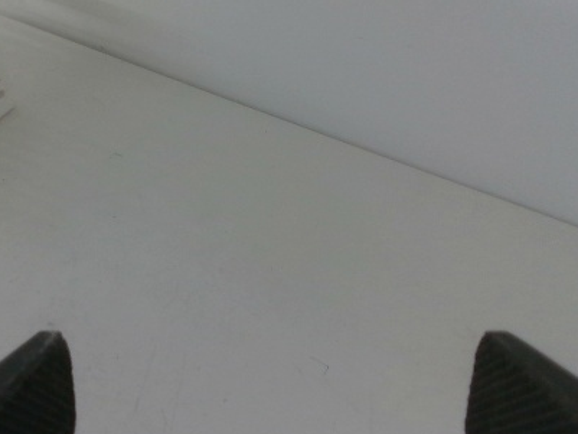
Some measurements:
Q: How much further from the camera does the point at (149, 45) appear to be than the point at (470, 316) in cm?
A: 19.2 cm
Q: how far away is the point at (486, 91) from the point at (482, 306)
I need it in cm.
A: 16.9 cm
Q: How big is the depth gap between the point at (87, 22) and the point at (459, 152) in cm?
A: 13.6 cm
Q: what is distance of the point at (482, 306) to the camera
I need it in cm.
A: 51.1 cm
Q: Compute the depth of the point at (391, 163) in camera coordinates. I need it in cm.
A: 60.1 cm
